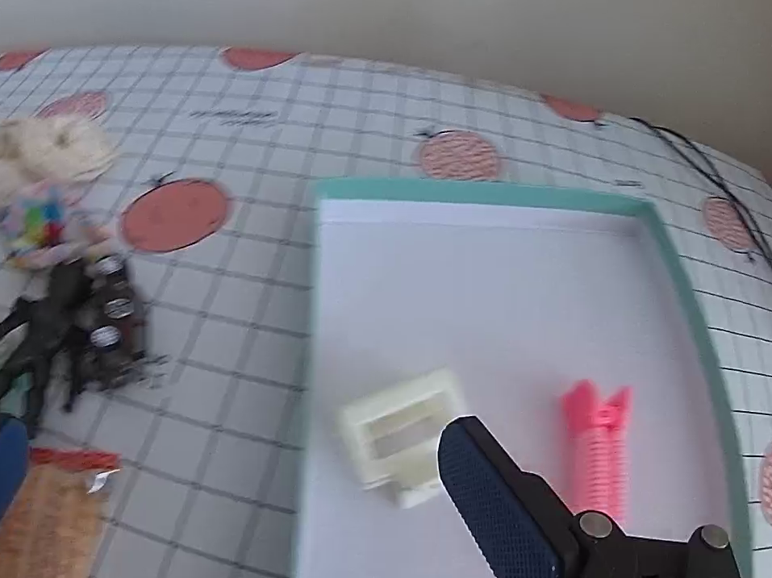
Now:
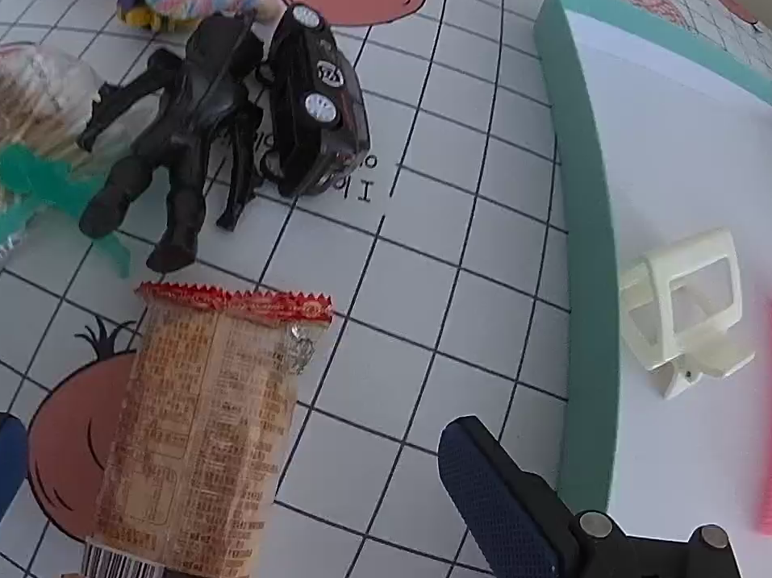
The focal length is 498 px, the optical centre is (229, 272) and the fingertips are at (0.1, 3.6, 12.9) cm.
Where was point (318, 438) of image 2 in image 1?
[118, 540]
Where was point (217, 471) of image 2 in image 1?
[44, 552]
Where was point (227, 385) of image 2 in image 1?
[50, 504]
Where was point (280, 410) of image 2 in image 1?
[83, 520]
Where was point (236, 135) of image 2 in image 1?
[72, 349]
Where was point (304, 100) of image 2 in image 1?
[97, 331]
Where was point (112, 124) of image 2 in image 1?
out of view
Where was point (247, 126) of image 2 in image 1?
[79, 343]
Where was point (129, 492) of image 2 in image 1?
out of view
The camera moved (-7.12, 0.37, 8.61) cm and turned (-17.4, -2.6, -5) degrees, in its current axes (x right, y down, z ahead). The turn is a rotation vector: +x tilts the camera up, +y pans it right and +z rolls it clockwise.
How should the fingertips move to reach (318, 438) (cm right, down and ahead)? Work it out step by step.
Match in image 1: (118, 540)
Lens distortion: too large to triangulate
Depth by eye ≈ 13.3 cm
Right of the camera ≈ 2.5 cm
Down from the camera ≈ 4.7 cm
Offset = (right, down, depth) − fingertips = (2.5, 4.7, 13.3) − (0.1, 3.6, 12.9) = (2.4, 1.1, 0.4) cm
Between the fingers? maybe
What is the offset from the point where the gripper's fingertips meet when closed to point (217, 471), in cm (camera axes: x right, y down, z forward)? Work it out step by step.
Match in image 1: (44, 552)
Lens distortion: too large to triangulate
Depth by eye ≈ 11.1 cm
Right of the camera ≈ -0.3 cm
Down from the camera ≈ 4.7 cm
Offset = (right, down, depth) − fingertips = (-0.3, 4.7, 11.1) − (0.1, 3.6, 12.9) = (-0.4, 1.1, -1.8) cm
Between the fingers? yes
